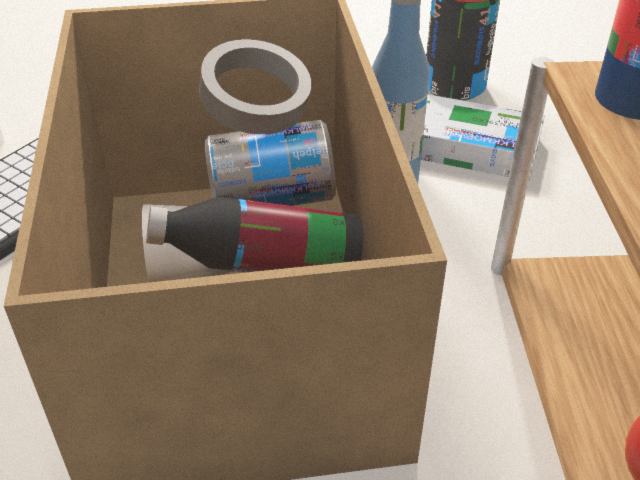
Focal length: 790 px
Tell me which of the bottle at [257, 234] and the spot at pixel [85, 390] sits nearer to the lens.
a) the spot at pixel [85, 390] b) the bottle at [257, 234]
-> a)
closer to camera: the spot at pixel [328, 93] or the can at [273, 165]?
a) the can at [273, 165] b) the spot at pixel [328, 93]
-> a)
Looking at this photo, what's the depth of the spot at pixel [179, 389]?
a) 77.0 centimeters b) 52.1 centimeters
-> b)
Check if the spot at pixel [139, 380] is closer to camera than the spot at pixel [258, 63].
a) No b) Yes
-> b)
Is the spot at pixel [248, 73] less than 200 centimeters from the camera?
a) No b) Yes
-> b)
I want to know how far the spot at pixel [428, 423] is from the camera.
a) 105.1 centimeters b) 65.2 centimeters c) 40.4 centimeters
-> b)
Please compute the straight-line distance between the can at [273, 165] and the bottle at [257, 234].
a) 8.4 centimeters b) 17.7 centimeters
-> a)
